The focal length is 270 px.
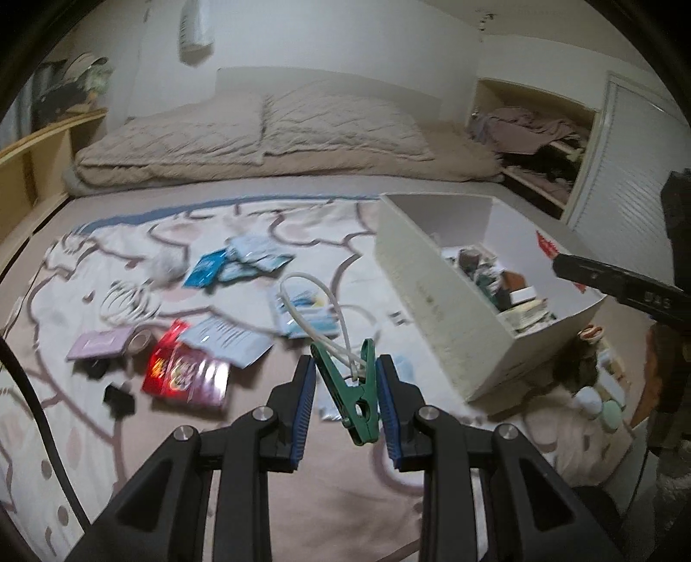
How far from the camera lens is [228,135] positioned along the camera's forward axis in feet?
2.268

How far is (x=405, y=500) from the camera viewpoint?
171 millimetres

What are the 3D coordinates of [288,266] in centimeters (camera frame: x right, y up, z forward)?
(-8.5, 4.8, 40.0)

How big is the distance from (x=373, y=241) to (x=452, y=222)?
0.160 meters

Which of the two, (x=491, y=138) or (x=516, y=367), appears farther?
(x=491, y=138)

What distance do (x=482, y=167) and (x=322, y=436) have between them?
1.327 m

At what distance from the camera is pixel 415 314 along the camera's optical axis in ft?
1.133

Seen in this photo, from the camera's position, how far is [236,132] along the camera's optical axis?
0.702 m

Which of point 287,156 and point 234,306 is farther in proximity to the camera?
point 287,156

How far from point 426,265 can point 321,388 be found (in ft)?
0.595

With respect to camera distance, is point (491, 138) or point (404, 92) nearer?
point (404, 92)

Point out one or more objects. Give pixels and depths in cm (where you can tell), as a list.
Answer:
- green clip (352, 389): 10.9 cm
- white cord (311, 298)
- blanket (65, 389)

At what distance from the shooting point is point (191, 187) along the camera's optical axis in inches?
26.21

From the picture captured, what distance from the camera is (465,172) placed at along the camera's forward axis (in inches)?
39.90

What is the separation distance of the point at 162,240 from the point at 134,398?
313mm

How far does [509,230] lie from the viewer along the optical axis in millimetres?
431

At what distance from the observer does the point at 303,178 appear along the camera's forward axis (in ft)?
2.574

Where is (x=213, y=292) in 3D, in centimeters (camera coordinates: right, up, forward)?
(-18.0, 0.7, 33.6)
